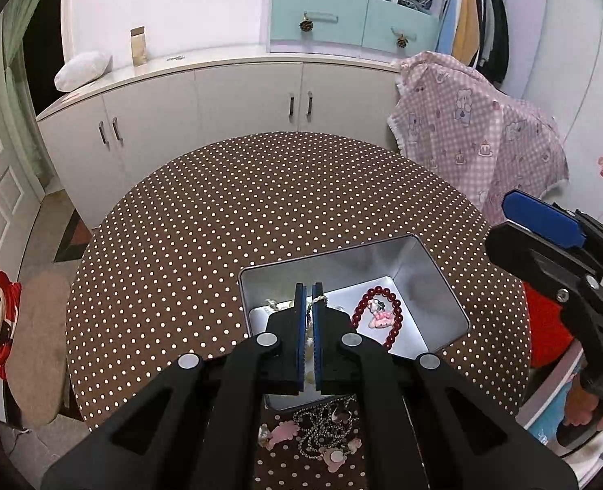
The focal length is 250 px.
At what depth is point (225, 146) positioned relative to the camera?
37.3cm

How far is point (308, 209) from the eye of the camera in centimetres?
29.6

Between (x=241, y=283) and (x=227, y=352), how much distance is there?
75mm

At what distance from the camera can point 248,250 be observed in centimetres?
25.2

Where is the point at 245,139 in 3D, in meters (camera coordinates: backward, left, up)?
(-0.390, 0.095, 0.177)

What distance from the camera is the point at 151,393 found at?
5.2cm

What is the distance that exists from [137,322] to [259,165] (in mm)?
261

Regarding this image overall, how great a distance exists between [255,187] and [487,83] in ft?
3.827

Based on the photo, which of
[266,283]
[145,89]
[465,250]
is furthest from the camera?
[145,89]

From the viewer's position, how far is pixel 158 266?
0.229m

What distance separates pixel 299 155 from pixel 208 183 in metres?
0.145

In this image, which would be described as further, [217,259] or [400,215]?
[400,215]

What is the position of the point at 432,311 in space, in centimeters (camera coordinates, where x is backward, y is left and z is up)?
(-17.9, -10.6, -5.6)

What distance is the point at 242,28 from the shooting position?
2.763ft

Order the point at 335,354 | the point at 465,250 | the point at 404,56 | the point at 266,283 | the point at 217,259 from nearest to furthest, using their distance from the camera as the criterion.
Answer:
the point at 335,354 → the point at 266,283 → the point at 217,259 → the point at 465,250 → the point at 404,56

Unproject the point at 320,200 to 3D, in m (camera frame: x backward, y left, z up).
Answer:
(-0.308, -0.024, 0.056)

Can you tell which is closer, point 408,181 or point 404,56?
point 408,181

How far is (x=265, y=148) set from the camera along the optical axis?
0.374m

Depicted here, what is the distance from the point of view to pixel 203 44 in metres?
0.857

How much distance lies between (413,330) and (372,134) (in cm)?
98.6

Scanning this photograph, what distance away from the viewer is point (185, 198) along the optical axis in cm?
29.3

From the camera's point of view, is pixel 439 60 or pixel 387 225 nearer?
pixel 387 225

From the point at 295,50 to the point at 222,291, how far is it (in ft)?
3.021
